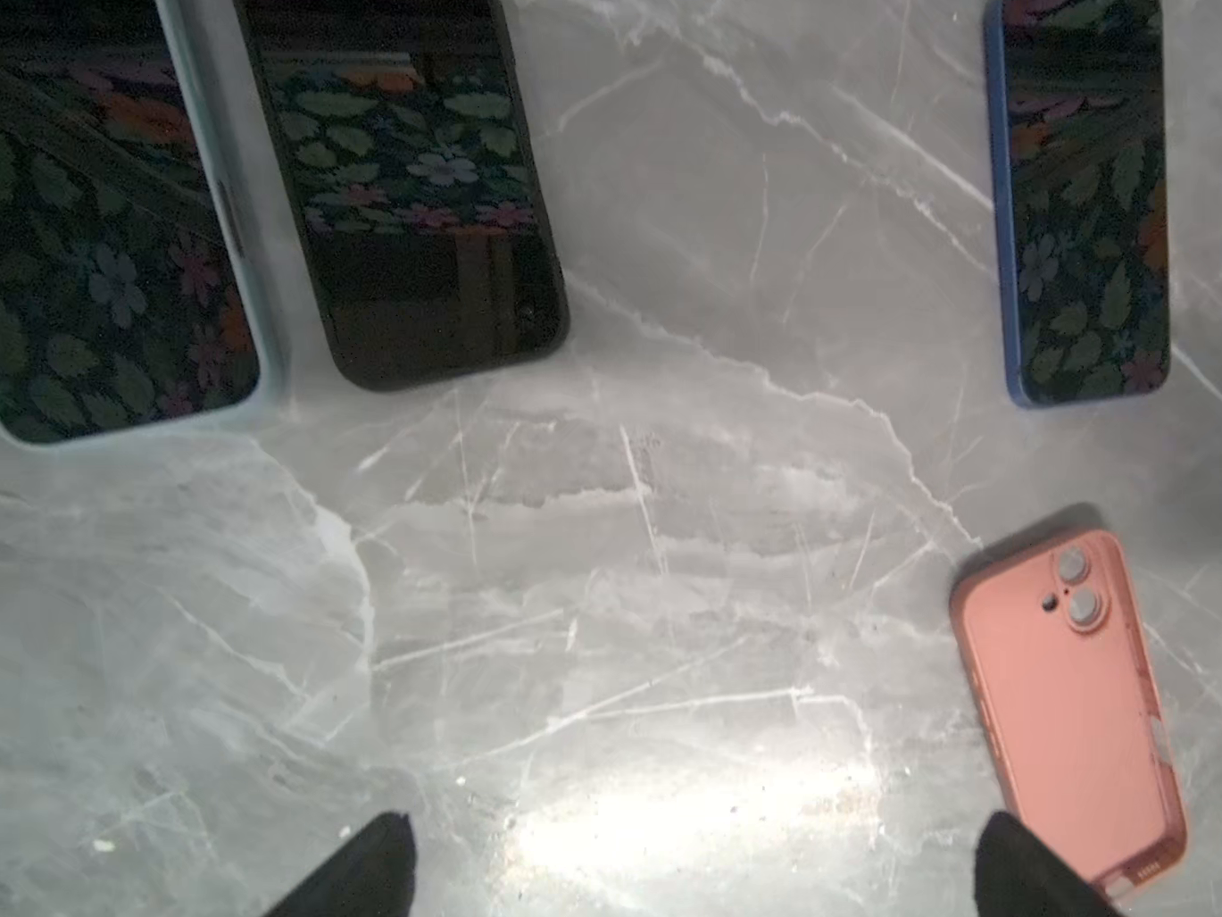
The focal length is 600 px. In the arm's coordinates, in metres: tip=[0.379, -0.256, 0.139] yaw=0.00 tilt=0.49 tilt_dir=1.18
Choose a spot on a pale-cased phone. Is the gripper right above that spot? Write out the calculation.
Pale-cased phone: pixel (72, 215)
Going straight down, the gripper lands at: (626, 653)
Gap right in the picture: about -0.155 m
Gap up in the picture: about 0.129 m
Picture right, in the arm's axes = (cos(yaw), sin(yaw)) = (cos(0.00), sin(0.00)) = (1.000, 0.000)
Picture up, in the arm's axes = (-sin(yaw), cos(yaw)) = (0.000, 1.000)
Move = gap right * picture right + gap up * picture up = -0.155 * (1.000, 0.000) + 0.129 * (0.000, 1.000) = (-0.155, 0.129) m
Goal = tip + move = (0.379, -0.256) + (-0.155, 0.129) = (0.224, -0.127) m
Distance to move = sqrt((-0.155)^2 + 0.129^2) = 0.202 m
Lined up (within 0.02 m)? 0.202 >= 0.02, so no
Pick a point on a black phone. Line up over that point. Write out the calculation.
Black phone: pixel (406, 170)
Going straight down, the gripper lands at: (626, 653)
Gap right in the picture: about -0.067 m
Gap up in the picture: about 0.147 m
Picture right, in the arm's axes = (cos(yaw), sin(yaw)) = (cos(0.00), sin(0.00)) = (1.000, 0.000)
Picture up, in the arm's axes = (-sin(yaw), cos(yaw)) = (0.000, 1.000)
Move = gap right * picture right + gap up * picture up = -0.067 * (1.000, 0.000) + 0.147 * (0.000, 1.000) = (-0.067, 0.147) m
Goal = tip + move = (0.379, -0.256) + (-0.067, 0.147) = (0.312, -0.109) m
Distance to move = sqrt((-0.067)^2 + 0.147^2) = 0.162 m
Lined up before the move (within 0.02 m)? 0.162 >= 0.02, so no
